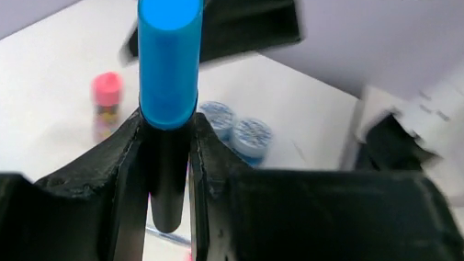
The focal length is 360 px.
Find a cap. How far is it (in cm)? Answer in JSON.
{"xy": [171, 0], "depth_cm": 7.9}
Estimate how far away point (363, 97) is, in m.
0.78
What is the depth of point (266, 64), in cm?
81.2
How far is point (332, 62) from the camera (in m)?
0.82
